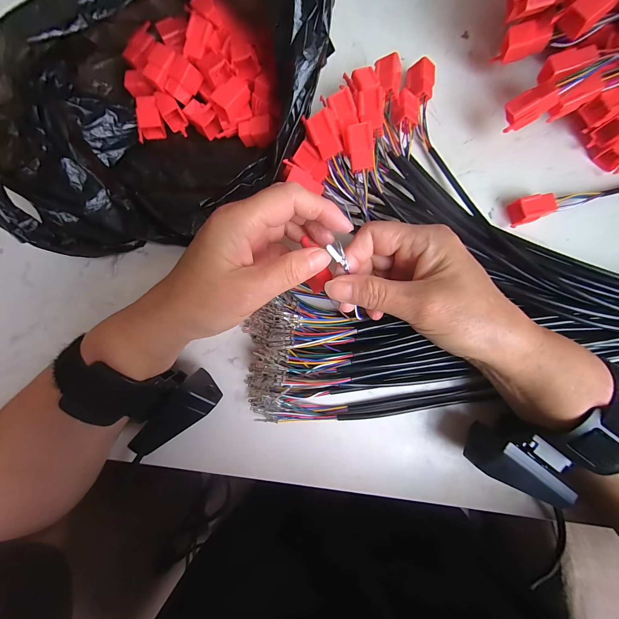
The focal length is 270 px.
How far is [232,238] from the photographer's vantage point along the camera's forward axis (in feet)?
0.502

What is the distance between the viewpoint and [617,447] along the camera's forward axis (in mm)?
154

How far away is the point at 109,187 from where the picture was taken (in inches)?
8.44

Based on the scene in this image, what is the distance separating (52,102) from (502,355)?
34.7cm

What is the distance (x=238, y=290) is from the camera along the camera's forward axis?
154 millimetres

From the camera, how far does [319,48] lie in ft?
0.603

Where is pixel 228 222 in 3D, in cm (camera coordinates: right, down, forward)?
(-4.6, -4.9, 15.1)

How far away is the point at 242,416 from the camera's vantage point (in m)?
0.232

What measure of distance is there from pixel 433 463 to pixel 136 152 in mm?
383

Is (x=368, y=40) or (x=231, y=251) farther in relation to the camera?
(x=368, y=40)

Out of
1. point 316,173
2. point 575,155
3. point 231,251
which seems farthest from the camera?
point 575,155

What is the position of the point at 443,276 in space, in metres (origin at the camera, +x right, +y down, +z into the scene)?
(0.077, -0.019, 0.156)

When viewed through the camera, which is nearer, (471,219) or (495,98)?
(471,219)

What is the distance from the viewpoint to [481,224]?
222 millimetres

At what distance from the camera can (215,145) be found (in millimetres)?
257

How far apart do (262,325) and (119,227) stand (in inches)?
5.74

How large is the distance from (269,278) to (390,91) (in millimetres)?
203

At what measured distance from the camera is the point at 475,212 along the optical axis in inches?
8.95

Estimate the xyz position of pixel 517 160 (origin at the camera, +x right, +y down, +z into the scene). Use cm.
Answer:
(18.9, -13.5, 24.5)

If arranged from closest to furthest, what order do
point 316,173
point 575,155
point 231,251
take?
1. point 231,251
2. point 316,173
3. point 575,155

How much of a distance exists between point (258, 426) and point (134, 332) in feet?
0.416

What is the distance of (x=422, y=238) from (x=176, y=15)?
319mm

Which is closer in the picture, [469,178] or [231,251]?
[231,251]
